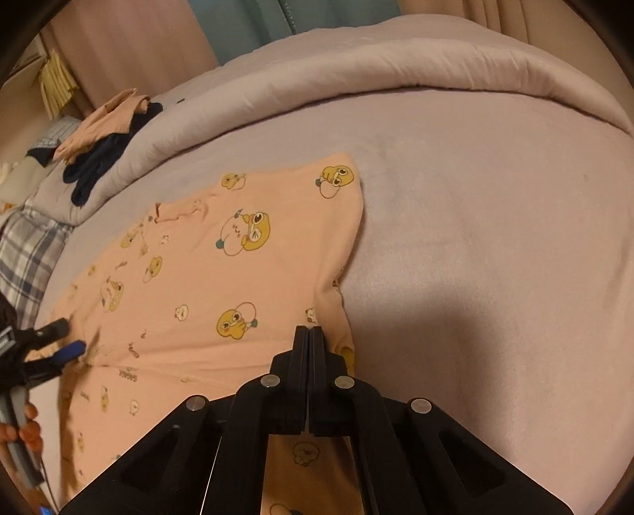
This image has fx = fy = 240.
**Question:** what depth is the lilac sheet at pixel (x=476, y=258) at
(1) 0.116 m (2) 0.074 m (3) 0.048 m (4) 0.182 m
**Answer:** 1

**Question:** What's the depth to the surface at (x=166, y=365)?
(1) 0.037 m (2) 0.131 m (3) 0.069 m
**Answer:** 2

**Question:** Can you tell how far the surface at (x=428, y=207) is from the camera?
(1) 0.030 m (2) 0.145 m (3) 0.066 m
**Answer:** 2

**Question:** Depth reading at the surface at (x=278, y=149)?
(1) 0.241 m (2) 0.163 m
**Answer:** 1

